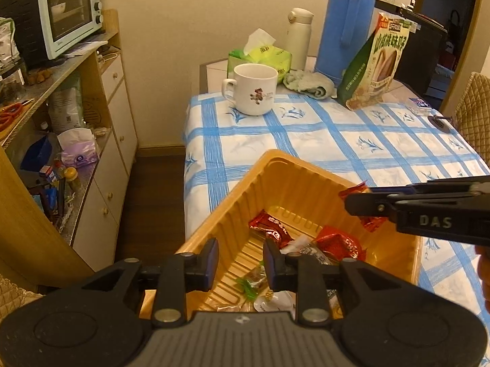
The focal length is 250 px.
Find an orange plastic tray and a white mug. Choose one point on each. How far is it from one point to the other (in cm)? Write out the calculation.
Orange plastic tray: pixel (282, 174), depth ≈ 30.4 cm
White mug: pixel (253, 87), depth ≈ 42.9 cm
Difference across the image ≈ 16.1 cm
Depth difference = 42.9 - 30.4 = 12.5 cm
Distance = √(difference across the image² + depth difference²) = √(16.1² + 12.5²) = 20.4 cm
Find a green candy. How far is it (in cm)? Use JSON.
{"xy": [248, 287], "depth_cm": 23.5}
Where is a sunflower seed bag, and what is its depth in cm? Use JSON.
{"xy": [377, 63], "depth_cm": 46.1}
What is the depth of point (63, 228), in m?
0.583
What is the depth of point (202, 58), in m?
1.113
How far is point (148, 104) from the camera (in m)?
1.250
